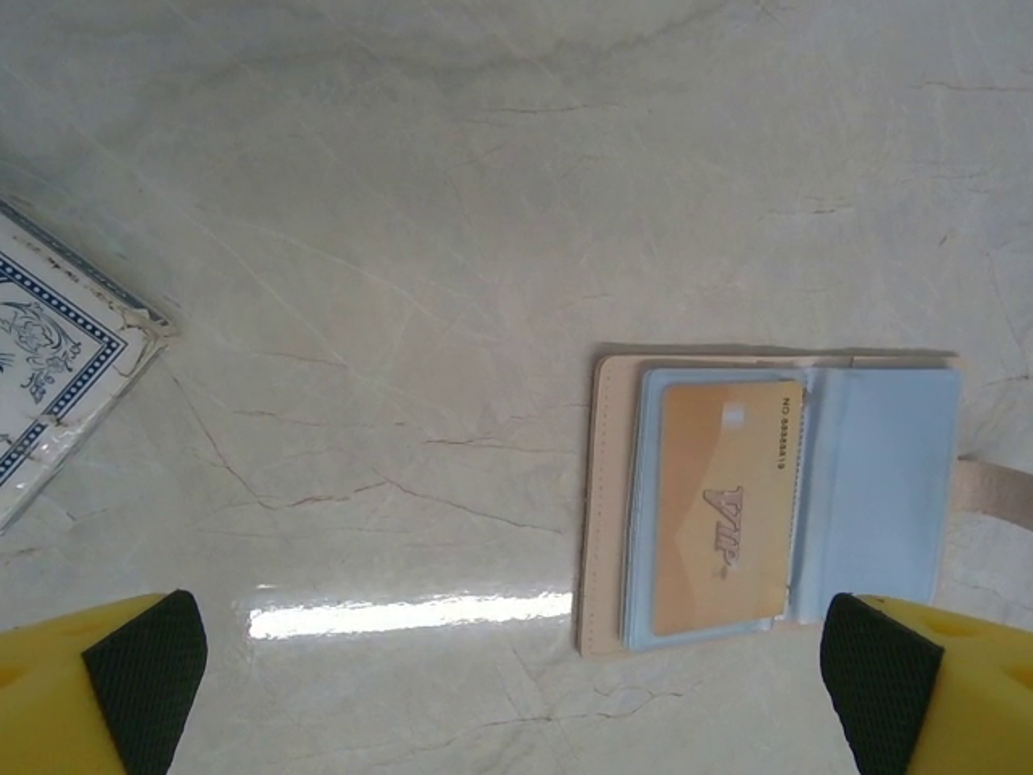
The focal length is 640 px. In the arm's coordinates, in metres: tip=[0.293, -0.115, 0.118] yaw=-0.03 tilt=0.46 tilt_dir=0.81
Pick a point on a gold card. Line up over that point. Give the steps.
Gold card: pixel (719, 506)
Spot straight below the gripper: (401, 471)
Error right in the picture ~ 0.104 m
Error up in the picture ~ -0.019 m
Picture right, in the arm's axes = (cos(yaw), sin(yaw)) = (cos(-0.03), sin(-0.03)) = (1.000, -0.030)
Picture up, in the arm's axes = (-sin(yaw), cos(yaw)) = (0.030, 1.000)
Move = error right * picture right + error up * picture up = 0.104 * (1.000, -0.030) + (-0.019) * (0.030, 1.000) = (0.103, -0.022) m
Target = tip + move = (0.293, -0.115) + (0.103, -0.022) = (0.396, -0.137) m
Distance to move = sqrt(0.103**2 + (-0.022)**2) = 0.105 m
Lined up before the move (within 0.02 m)? 0.105 >= 0.02, so no
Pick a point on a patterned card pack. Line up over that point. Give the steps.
Patterned card pack: pixel (49, 378)
Spot straight below the gripper: (401, 471)
Error right in the picture ~ -0.082 m
Error up in the picture ~ 0.033 m
Picture right, in the arm's axes = (cos(yaw), sin(yaw)) = (cos(-0.03), sin(-0.03)) = (1.000, -0.030)
Picture up, in the arm's axes = (-sin(yaw), cos(yaw)) = (0.030, 1.000)
Move = error right * picture right + error up * picture up = -0.082 * (1.000, -0.030) + 0.033 * (0.030, 1.000) = (-0.081, 0.035) m
Target = tip + move = (0.293, -0.115) + (-0.081, 0.035) = (0.212, -0.080) m
Distance to move = sqrt((-0.081)**2 + 0.035**2) = 0.088 m
Lined up before the move (within 0.02 m)? 0.088 >= 0.02, so no
